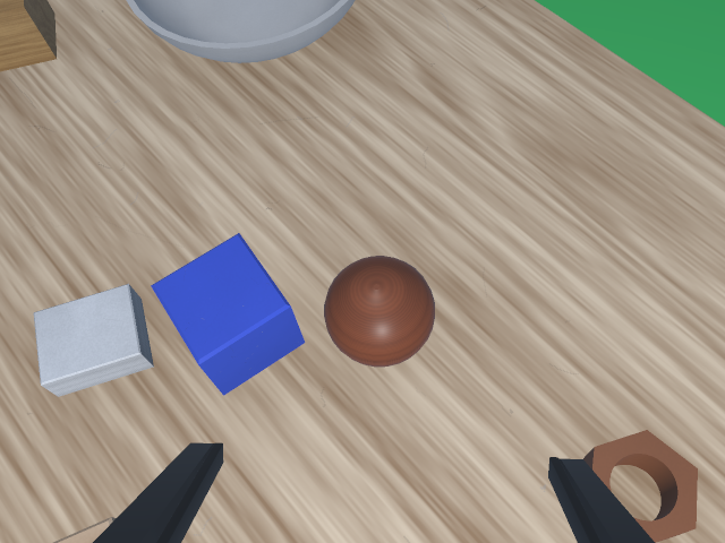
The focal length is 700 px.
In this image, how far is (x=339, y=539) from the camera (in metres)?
0.238

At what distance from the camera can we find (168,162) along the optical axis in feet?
1.033

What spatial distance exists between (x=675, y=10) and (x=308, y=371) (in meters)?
1.330

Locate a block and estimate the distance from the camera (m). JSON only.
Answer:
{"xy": [92, 341], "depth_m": 0.260}

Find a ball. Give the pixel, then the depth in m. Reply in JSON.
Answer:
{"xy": [380, 311], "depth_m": 0.233}

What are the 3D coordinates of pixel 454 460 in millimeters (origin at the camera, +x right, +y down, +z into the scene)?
(32, 66, 247)

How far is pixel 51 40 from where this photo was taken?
13.68 inches

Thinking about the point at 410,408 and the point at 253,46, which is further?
the point at 253,46

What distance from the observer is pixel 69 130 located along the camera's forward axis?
1.073ft

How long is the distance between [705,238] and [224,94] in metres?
0.218

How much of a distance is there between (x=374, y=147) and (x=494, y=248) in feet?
0.234

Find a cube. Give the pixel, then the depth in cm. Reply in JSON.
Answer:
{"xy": [229, 313], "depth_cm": 23.9}

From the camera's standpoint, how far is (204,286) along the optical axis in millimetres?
244

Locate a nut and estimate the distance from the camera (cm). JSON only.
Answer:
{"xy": [662, 471], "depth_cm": 22.9}

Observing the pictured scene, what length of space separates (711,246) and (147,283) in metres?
0.226

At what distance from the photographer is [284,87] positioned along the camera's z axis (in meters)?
0.330

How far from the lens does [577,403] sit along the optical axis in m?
0.253

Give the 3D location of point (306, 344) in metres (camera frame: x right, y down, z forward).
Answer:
(-0.022, 0.028, 0.270)

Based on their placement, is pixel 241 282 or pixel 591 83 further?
pixel 591 83

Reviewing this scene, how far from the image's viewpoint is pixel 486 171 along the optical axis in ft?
0.987

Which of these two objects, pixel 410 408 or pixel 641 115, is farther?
pixel 641 115
